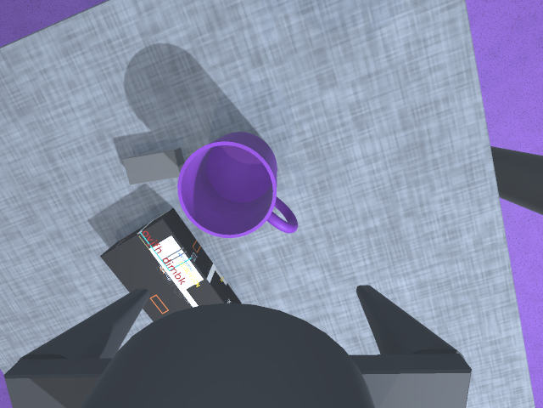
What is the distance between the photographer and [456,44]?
330mm

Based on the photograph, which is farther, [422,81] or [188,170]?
[422,81]

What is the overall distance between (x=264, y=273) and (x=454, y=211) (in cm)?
23.5

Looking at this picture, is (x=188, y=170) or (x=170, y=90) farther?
(x=170, y=90)

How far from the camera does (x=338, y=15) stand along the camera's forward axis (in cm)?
32.5

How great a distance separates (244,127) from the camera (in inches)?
14.08

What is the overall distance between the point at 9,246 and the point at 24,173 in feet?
0.322

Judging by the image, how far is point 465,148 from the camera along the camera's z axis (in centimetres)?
35.9

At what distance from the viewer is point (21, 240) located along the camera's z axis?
1.318 ft

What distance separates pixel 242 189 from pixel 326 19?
0.635 feet

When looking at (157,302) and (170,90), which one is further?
(157,302)

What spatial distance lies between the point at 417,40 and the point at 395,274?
26.2 centimetres

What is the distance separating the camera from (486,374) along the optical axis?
44.3 centimetres

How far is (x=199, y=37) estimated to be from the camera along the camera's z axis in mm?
333

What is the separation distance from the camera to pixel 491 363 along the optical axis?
437 millimetres

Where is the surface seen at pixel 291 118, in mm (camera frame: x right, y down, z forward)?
(22, -92, 354)

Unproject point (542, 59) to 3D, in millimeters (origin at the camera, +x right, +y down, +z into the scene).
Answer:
(923, -490, 1116)
